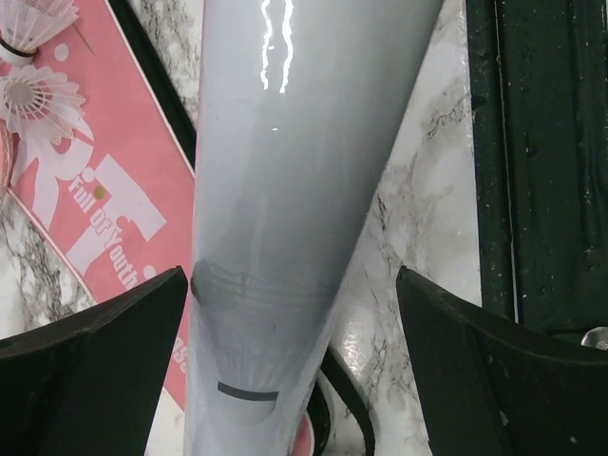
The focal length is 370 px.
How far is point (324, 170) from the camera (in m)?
0.100
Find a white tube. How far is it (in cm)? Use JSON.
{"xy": [307, 81], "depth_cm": 9.0}
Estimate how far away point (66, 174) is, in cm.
33.1
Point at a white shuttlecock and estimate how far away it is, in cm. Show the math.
Pixel: (41, 102)
Edge pixels: (37, 138), (45, 68)
Span in the image = sqrt((45 - 37)^2 + (138 - 68)^2) = 70 px
Actual span: about 6.4 cm
Distance from the camera = focal length * actual span / span in the image = 370 * 6.4 / 70 = 33.8 cm
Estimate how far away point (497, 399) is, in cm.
7.3
